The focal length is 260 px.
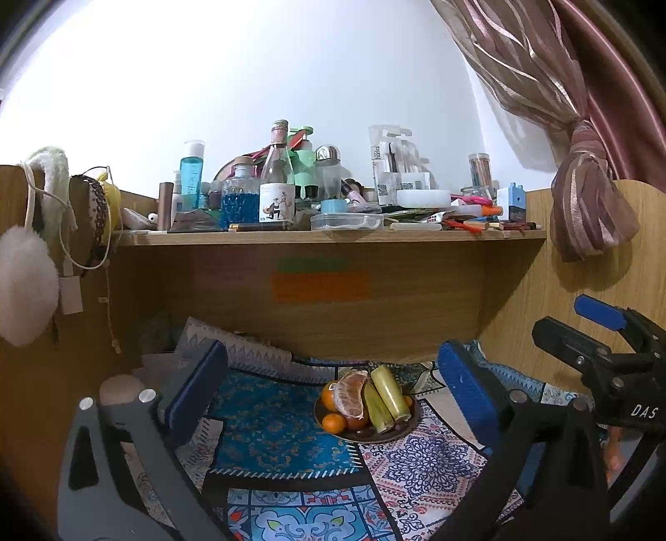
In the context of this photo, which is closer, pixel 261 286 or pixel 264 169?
pixel 264 169

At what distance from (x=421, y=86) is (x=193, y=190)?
61.3 centimetres

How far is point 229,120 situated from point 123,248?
0.37m

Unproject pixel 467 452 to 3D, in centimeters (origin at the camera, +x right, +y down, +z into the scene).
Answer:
(21.2, 28.8, 28.3)

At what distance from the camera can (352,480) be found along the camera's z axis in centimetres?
26.7

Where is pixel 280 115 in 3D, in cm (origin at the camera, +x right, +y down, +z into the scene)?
(-11.9, -34.8, 49.9)

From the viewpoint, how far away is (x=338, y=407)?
0.38 meters

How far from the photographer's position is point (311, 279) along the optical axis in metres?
0.54

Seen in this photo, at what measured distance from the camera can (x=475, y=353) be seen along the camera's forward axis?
1.871 feet

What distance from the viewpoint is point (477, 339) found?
1.962ft

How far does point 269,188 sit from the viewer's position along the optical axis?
13.04 inches

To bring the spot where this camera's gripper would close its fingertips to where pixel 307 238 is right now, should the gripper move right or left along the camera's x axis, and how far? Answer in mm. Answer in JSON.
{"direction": "left", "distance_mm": 31}

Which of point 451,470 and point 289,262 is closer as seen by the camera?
point 451,470

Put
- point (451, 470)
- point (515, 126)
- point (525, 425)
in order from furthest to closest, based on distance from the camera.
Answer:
point (515, 126) → point (451, 470) → point (525, 425)

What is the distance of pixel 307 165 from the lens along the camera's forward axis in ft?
1.42

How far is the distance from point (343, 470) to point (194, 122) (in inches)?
29.62

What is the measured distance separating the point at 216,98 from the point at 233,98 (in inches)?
1.80

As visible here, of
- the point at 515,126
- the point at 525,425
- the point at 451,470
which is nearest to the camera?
the point at 525,425

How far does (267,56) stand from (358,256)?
1.851 feet

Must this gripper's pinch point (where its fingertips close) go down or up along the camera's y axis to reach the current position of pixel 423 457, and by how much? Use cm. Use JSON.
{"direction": "down", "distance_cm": 25.6}

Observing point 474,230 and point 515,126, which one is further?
point 515,126

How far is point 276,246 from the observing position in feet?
1.71

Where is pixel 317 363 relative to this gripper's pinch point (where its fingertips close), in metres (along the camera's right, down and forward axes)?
(-0.033, 0.177, 0.416)

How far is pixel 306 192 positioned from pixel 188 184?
0.21 meters

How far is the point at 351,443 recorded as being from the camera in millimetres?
354

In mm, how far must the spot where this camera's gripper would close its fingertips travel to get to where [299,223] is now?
241

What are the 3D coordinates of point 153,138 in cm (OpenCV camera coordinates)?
(-44.3, -32.3, 45.7)
